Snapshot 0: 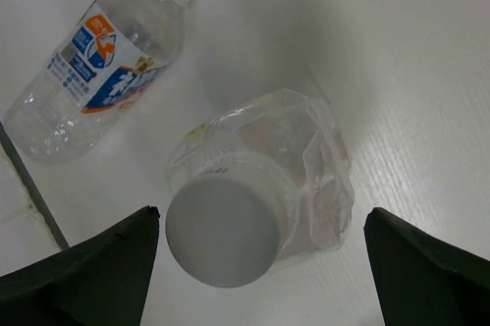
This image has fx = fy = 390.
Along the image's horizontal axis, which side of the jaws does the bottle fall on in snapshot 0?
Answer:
left
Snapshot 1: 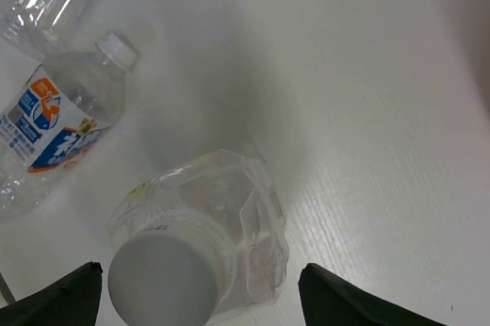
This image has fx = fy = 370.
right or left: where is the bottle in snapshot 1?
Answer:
left
